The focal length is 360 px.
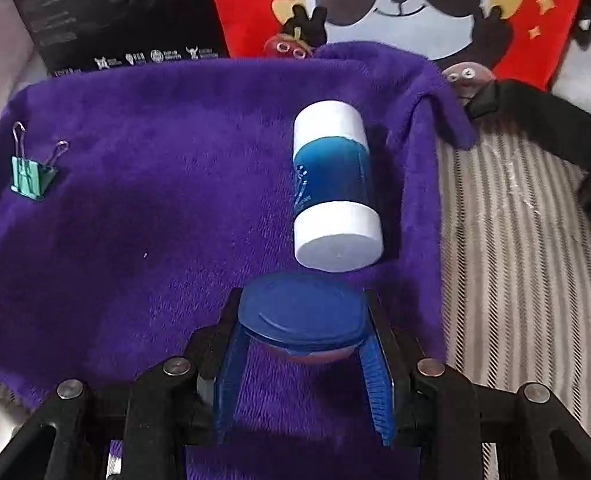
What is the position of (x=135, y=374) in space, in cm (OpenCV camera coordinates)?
(-7.3, 6.3, 14.5)

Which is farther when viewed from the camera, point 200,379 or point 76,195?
point 76,195

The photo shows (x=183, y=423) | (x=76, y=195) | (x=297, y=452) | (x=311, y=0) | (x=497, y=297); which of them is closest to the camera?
(x=183, y=423)

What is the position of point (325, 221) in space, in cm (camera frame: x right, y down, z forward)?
(1.1, -0.7, 13.3)

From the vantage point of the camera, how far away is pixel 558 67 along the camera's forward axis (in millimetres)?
169

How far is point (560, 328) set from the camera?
13.4 cm

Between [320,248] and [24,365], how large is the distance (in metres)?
0.175

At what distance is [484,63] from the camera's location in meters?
0.181

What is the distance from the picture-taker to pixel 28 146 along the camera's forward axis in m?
0.234

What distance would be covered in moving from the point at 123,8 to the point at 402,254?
260mm

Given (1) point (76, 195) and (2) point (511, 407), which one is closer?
(2) point (511, 407)

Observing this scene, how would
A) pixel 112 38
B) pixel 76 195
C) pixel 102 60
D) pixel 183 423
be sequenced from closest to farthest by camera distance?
pixel 183 423 < pixel 76 195 < pixel 112 38 < pixel 102 60

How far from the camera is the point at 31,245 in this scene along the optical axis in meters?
0.188

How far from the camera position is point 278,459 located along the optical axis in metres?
0.122

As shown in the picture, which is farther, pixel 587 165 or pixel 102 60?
pixel 102 60

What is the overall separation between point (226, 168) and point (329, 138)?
69 millimetres

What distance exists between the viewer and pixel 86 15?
213 millimetres

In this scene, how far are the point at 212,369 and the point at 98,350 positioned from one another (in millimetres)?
110

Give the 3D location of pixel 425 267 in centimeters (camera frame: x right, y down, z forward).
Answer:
(4.7, 1.1, 12.4)

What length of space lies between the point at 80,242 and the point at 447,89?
22.0 centimetres

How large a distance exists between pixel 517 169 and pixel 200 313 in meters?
0.191

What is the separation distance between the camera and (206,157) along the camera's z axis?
0.201 meters

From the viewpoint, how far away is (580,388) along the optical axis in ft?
0.387
